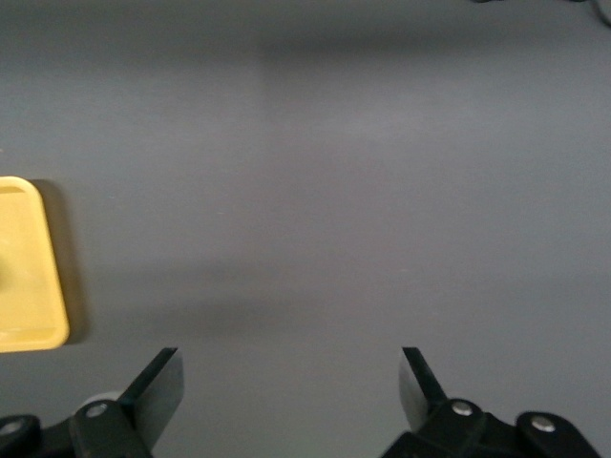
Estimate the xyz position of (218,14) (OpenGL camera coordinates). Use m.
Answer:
(-0.123, 0.295, -0.500)

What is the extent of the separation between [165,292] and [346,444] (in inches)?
15.36

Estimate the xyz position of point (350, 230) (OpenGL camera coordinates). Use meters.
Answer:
(0.064, 0.000, -0.551)

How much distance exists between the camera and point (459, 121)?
522 millimetres

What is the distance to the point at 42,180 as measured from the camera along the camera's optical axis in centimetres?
54.1

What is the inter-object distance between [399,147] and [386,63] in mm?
116

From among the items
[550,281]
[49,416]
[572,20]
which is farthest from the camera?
[49,416]

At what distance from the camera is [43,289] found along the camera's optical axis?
57.0cm

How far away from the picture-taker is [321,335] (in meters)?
0.58

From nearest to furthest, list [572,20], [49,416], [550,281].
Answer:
[572,20], [550,281], [49,416]

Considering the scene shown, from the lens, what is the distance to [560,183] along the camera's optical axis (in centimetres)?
53.7

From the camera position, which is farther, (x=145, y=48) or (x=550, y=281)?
(x=550, y=281)

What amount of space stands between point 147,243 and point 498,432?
21.44 inches

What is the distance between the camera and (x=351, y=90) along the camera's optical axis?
0.52 metres

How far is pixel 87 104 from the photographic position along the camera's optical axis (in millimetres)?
521

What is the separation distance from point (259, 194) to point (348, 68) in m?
0.22

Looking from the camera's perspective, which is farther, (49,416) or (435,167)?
(49,416)

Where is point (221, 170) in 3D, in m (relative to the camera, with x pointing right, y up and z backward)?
(-0.125, 0.087, -0.536)

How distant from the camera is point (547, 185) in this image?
1.763 ft

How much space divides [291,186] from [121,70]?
11.33 inches

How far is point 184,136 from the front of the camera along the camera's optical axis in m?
0.53

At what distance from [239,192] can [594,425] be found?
68.9 centimetres
